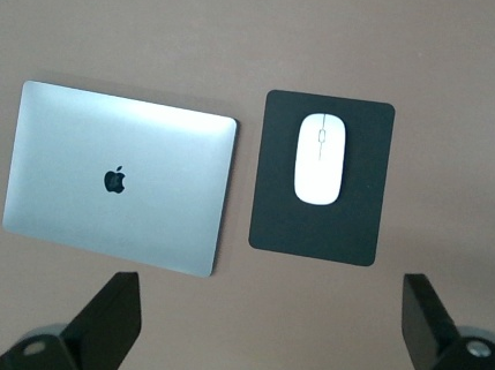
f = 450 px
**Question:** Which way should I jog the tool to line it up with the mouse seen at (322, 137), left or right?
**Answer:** Right!

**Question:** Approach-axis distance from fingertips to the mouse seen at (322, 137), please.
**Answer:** Approximately 0.398 m.

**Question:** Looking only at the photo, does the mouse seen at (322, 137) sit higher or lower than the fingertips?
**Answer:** Higher.

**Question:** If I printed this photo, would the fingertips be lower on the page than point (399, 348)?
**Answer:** No.

